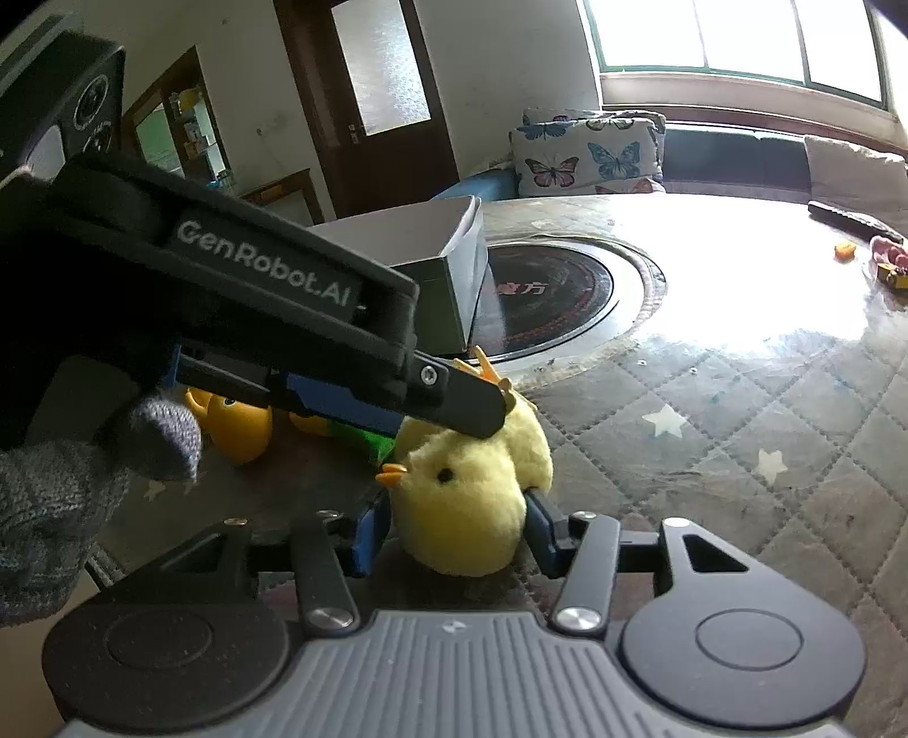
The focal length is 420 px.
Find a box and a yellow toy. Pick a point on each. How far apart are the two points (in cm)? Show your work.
Box: at (420, 239), depth ≈ 42.9 cm
Yellow toy: at (458, 506), depth ≈ 11.9 cm
Difference across the image ≈ 19.9 cm
Depth difference = 42.9 − 11.9 = 31.0 cm
Straight-line distance = √(difference across the image² + depth difference²) = √(19.9² + 31.0²) = 36.8 cm
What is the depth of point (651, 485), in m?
0.170
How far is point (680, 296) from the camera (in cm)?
29.1
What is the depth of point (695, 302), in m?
0.279
